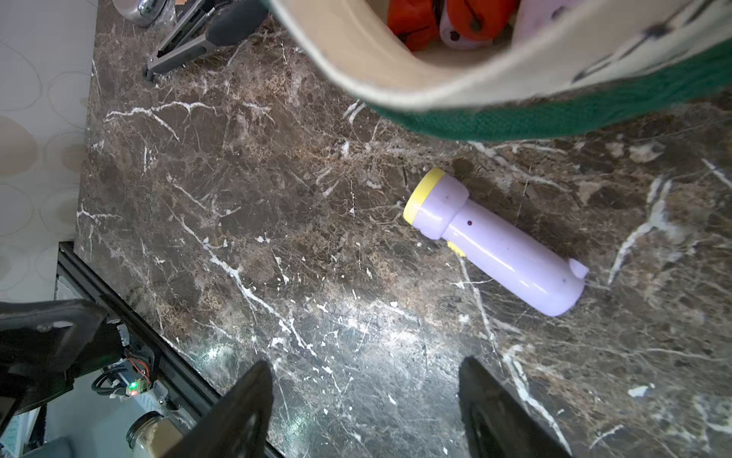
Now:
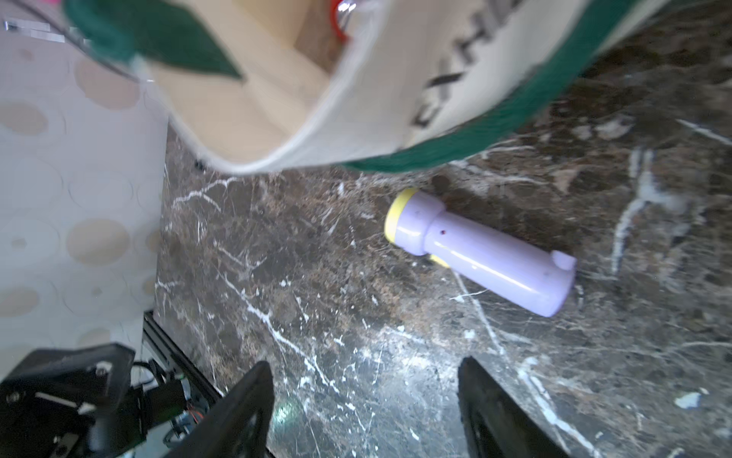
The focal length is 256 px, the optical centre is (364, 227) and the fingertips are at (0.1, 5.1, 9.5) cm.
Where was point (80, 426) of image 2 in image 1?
[16, 389]
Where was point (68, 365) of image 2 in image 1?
[10, 323]
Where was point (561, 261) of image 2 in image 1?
[577, 270]
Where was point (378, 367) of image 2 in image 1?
[364, 337]
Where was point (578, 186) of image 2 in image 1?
[598, 200]
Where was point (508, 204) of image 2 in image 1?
[527, 203]
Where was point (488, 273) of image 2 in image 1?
[508, 270]
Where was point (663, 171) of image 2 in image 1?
[675, 203]
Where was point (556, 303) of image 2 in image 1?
[566, 307]
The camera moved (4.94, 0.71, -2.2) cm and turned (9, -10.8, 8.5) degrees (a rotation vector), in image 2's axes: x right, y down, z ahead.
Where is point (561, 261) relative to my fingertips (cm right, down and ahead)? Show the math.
Match in image 1: (577, 270)
Lens distortion: small
With the camera's turn undone = (577, 270) rotated by (-9, 10.8, -8.5) degrees = (694, 282)
Shift in x = 694 − 561 = 133 px
Pixels from centre = 694 − 364 = 330 px
Depth = (focal length × move right − pixels from centre × move ahead) / shift = (256 × 4.94 − 330 × (-2.2)) / 133 = (1264.64 − (-726)) / 133 = 1990.64 / 133 = 15.0 cm
Right of the camera = (x − centre x) × depth / focal length = (561 − 364) × 15.0 / 256 = 11.5 cm
Down from the camera = (y − centre y) × depth / focal length = (261 − 227) × 15.0 / 256 = 2.0 cm
Offset = (right, down, depth) − fingertips = (11.5, 2.0, 15.0) − (0.1, 5.1, 9.5) = (11.4, -3.1, 5.5) cm
Is that point where the fingertips would close? no
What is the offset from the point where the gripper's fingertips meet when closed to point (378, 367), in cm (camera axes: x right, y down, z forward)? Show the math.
Match in image 1: (364, 337)
Lens distortion: small
With the camera's turn undone = (364, 337) rotated by (-9, 10.8, -8.5) degrees = (436, 387)
Shift in x = 436 − 378 = 58 px
Pixels from centre = 436 − 364 = 72 px
Depth = (focal length × move right − pixels from centre × move ahead) / shift = (256 × 4.94 − 72 × (-2.2)) / 58 = (1264.64 − (-158.4)) / 58 = 1423.04 / 58 = 24.5 cm
Right of the camera ≈ 1.4 cm
Down from the camera ≈ 12.5 cm
Offset = (right, down, depth) − fingertips = (1.4, 12.5, 24.5) − (0.1, 5.1, 9.5) = (1.3, 7.4, 15.0) cm
Is that point where the fingertips would close? no
